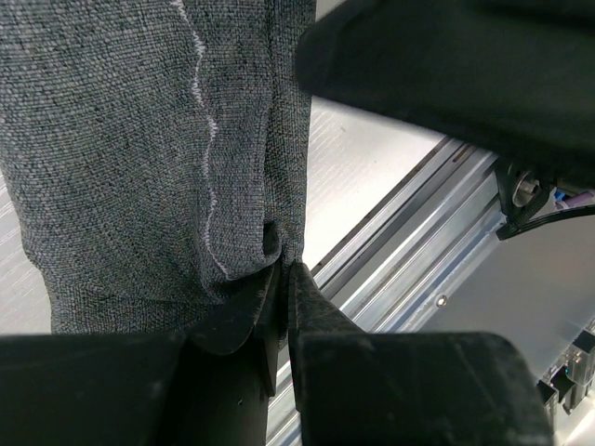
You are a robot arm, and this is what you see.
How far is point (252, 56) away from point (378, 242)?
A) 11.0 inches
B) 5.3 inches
B)
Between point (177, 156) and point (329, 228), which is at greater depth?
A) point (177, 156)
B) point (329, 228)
B)
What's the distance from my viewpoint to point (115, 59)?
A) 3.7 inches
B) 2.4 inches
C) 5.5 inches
A)
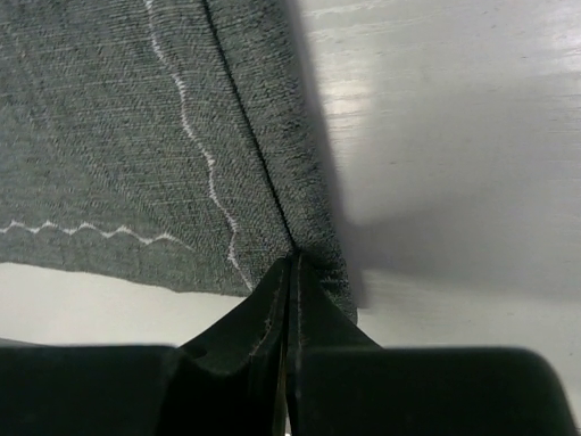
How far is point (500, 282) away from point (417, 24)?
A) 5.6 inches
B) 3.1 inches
B)
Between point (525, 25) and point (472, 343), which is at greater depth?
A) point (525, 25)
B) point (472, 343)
B)
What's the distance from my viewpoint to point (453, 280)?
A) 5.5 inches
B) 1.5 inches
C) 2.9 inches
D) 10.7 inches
A)
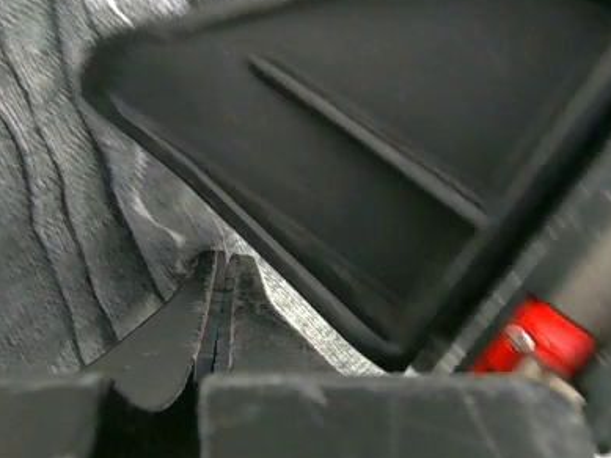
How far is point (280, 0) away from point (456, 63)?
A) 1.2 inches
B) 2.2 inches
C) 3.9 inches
A)
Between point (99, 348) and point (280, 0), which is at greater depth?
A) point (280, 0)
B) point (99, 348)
B)
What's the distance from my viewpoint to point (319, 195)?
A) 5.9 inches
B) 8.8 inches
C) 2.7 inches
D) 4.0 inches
D)
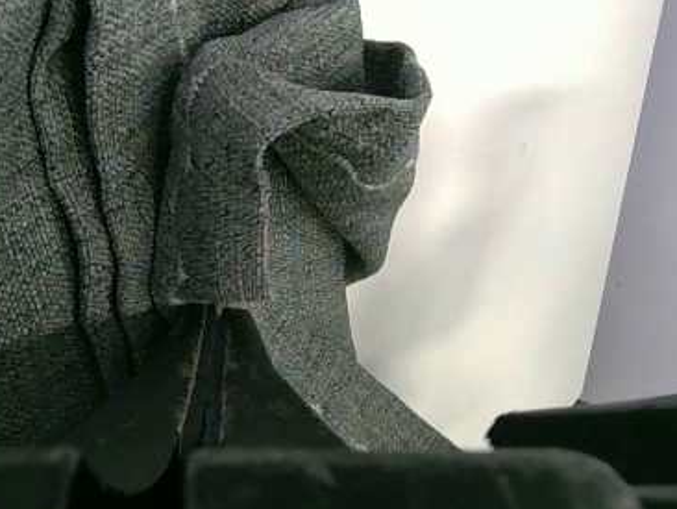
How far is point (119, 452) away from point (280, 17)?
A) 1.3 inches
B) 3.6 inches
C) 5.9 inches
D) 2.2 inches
B)
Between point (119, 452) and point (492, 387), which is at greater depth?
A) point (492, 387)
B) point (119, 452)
A)
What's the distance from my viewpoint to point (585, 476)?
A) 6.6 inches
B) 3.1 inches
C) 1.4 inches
C)
